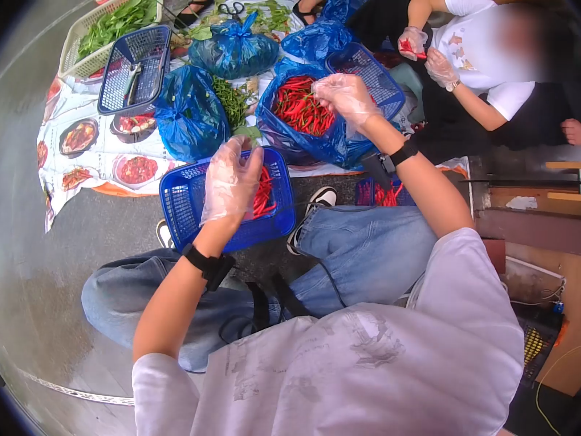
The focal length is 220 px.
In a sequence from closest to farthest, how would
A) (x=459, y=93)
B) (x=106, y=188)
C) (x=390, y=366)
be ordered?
(x=390, y=366) → (x=459, y=93) → (x=106, y=188)

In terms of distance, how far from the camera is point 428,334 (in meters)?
0.195

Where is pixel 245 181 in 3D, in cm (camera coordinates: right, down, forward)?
(-7.1, -5.7, 34.4)

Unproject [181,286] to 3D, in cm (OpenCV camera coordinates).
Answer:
(-15.2, 9.5, 27.4)

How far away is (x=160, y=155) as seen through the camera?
2.165 feet

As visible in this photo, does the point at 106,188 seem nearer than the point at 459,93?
No

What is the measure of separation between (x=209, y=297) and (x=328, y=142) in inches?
22.99

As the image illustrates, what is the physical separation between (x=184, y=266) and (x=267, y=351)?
0.552ft

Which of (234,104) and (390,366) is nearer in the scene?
(390,366)

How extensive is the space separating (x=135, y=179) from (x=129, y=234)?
19.6cm

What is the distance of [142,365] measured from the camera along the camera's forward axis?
0.647ft

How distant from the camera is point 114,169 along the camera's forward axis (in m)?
0.610

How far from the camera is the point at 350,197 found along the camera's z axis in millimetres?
879

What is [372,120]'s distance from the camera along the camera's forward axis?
317 mm

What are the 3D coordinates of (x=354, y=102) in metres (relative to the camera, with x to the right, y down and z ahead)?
(0.104, -0.191, 0.324)

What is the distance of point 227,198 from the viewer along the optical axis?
0.327 metres

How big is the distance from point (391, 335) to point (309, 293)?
0.822ft

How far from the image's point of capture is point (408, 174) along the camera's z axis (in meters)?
0.323

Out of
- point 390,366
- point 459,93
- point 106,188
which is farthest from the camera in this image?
point 106,188

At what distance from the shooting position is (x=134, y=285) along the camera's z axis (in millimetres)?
300

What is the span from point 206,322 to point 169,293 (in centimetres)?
12.7

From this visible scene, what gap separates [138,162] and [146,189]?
0.345 feet
